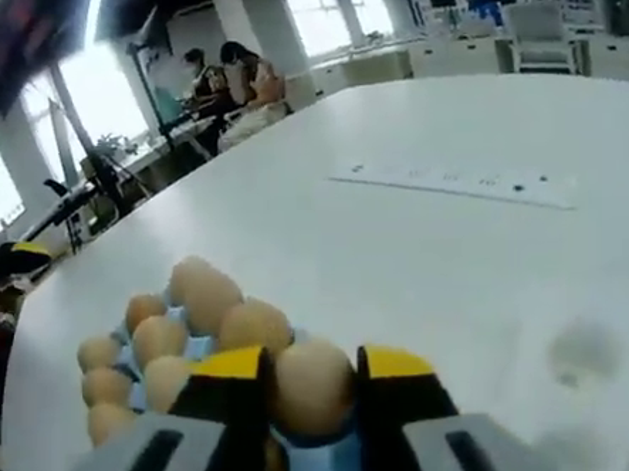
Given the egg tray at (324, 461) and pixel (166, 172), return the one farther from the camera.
pixel (166, 172)
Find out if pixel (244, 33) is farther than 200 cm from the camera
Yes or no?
yes
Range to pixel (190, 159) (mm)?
2022 mm
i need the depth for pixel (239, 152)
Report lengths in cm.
66.9 cm
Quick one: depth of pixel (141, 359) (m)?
0.144 m
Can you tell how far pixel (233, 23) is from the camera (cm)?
330.9 cm
